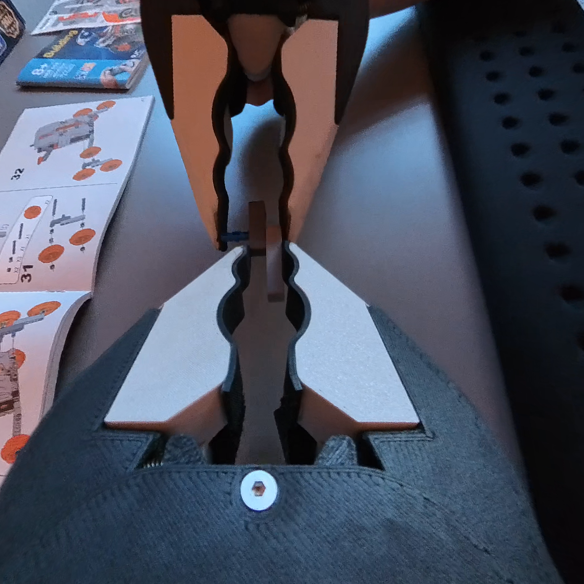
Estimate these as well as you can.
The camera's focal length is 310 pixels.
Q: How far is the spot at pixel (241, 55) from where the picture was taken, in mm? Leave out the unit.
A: 151
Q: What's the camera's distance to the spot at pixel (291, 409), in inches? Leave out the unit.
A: 3.0
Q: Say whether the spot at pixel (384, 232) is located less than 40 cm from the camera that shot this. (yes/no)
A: Yes
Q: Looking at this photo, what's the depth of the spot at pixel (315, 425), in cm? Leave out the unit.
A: 7.3
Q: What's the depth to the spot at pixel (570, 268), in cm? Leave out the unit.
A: 14.7
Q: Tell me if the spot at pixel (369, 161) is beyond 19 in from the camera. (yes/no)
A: No
